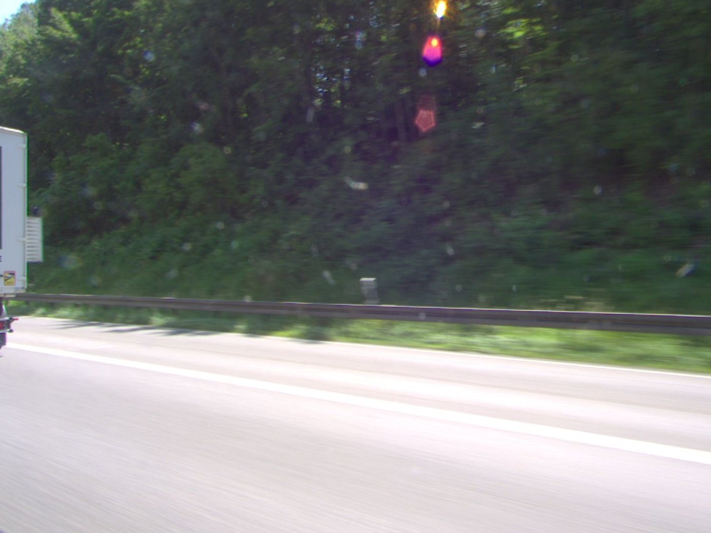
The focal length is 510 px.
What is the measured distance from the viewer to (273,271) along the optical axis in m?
18.3

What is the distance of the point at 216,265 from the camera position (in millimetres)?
20727

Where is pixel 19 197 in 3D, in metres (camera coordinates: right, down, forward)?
(-5.81, -1.16, 9.54)

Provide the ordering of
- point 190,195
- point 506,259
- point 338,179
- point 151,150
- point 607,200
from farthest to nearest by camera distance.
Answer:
point 151,150 > point 190,195 > point 338,179 > point 607,200 > point 506,259

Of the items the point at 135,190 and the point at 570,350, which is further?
the point at 135,190

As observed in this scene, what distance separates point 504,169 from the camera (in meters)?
18.5

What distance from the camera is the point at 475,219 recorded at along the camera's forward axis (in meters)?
17.3

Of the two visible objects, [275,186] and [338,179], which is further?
[275,186]

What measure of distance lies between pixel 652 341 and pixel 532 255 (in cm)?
463

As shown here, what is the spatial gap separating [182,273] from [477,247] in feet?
42.8

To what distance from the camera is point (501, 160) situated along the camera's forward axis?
1810cm

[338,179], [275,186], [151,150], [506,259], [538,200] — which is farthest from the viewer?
[151,150]

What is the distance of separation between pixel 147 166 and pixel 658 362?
95.6ft

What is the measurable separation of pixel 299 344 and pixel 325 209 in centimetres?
1154

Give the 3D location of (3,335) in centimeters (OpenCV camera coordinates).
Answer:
(-608, 115, 956)

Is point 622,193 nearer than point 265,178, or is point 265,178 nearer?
point 622,193

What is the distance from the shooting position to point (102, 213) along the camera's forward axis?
31871 mm

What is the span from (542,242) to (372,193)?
1075 cm

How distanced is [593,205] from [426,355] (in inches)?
345

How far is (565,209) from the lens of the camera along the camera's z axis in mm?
16028

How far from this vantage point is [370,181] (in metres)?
22.4

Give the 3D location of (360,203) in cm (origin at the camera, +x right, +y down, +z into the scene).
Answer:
(26, -255, 2146)

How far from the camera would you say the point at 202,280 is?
2084 centimetres
